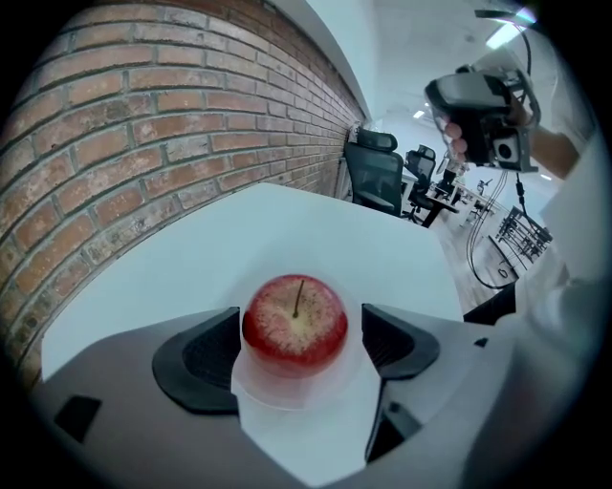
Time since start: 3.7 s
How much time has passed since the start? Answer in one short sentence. 3.7 seconds have passed since the start.
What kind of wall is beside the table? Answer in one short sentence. It is a brick wall.
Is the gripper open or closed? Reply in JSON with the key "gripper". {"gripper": "open"}
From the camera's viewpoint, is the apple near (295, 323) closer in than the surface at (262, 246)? Yes
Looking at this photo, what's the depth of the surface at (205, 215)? Seen from the camera, the surface at (205, 215) lies at a depth of 31.2cm.
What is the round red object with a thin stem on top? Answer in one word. Apple
